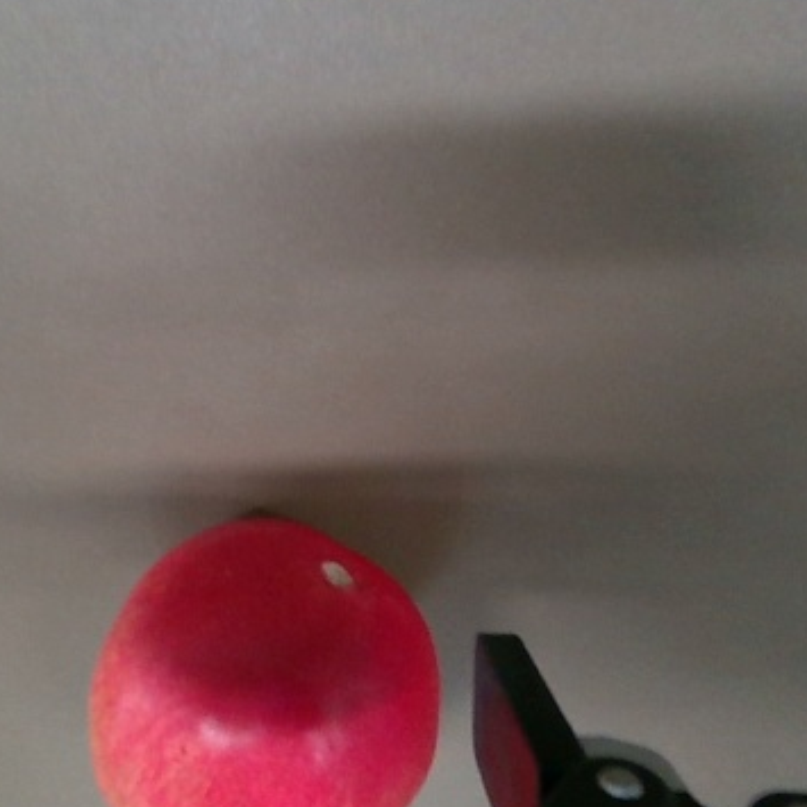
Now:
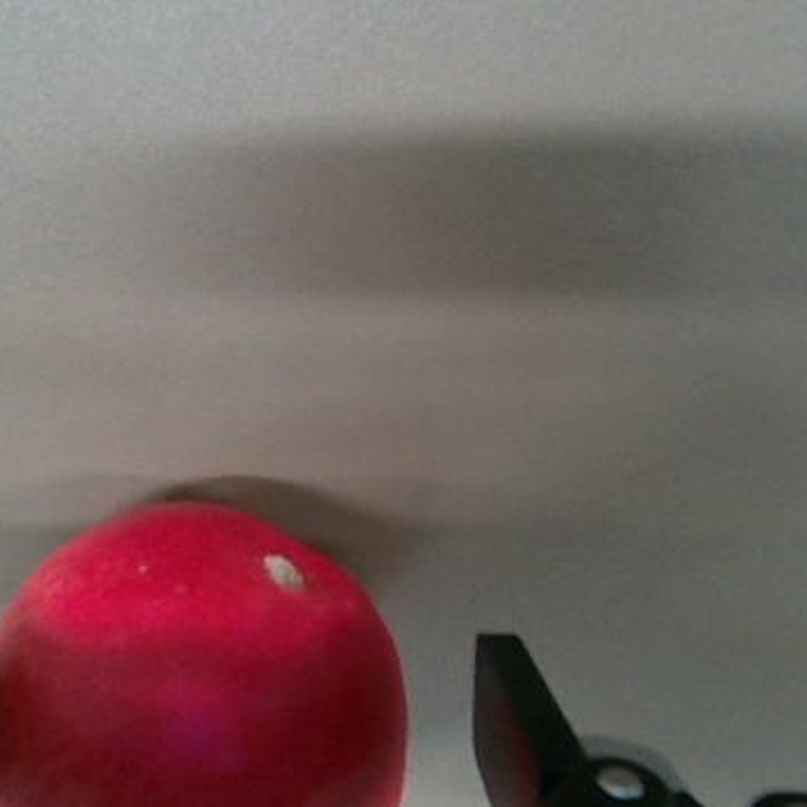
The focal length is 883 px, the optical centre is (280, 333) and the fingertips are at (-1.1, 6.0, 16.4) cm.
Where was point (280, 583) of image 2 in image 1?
[334, 584]
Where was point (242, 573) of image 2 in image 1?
[300, 582]
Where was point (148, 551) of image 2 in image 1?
[220, 568]
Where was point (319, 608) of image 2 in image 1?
[367, 604]
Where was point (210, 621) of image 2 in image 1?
[270, 630]
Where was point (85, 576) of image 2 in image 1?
[168, 592]
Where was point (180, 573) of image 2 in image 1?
[246, 588]
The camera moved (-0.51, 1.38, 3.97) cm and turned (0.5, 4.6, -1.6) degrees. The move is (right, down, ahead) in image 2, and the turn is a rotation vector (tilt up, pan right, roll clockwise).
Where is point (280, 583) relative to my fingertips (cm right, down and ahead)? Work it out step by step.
Match in image 1: (334, 584)
Lens distortion: small
Corrected for the turn = (334, 584) rotated by (-0.5, -4.6, 1.6) degrees = (256, 592)
Parallax in x = 256 - 280 = -24 px
Pixels from centre = 256 - 280 = -24 px
Depth = (focal length * move right - pixels from centre * move ahead) / parallax = (883 * (-0.51) - (-24) * 3.97) / (-24) = (-450.33 - (-95.28)) / (-24) = -355.05 / (-24) = 14.8 cm
Right of the camera = (x - centre x) * depth / focal length = (280 - 280) * 14.8 / 883 = 0.0 cm
Down from the camera = (y - centre y) * depth / focal length = (583 - 333) * 14.8 / 883 = 4.2 cm
Offset = (right, down, depth) - fingertips = (0.0, 4.2, 14.8) - (-1.1, 6.0, 16.4) = (1.1, -1.8, -1.6) cm
Would closing now pinch that exact spot? no
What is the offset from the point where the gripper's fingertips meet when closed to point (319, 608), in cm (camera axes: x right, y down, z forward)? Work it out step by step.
Match in image 1: (367, 604)
Lens distortion: small
Corrected for the turn = (367, 604) rotated by (-0.5, -4.6, 1.6) degrees = (288, 613)
Parallax in x = 288 - 319 = -31 px
Pixels from centre = 288 - 280 = 8 px
Depth = (focal length * move right - pixels from centre * move ahead) / parallax = (883 * (-0.51) - 8 * 3.97) / (-31) = (-450.33 - 31.76) / (-31) = -482.09 / (-31) = 15.6 cm
Right of the camera = (x - centre x) * depth / focal length = (319 - 280) * 15.6 / 883 = 0.7 cm
Down from the camera = (y - centre y) * depth / focal length = (608 - 333) * 15.6 / 883 = 4.9 cm
Offset = (right, down, depth) - fingertips = (0.7, 4.9, 15.6) - (-1.1, 6.0, 16.4) = (1.8, -1.1, -0.8) cm
Would closing now pinch that exact spot? maybe
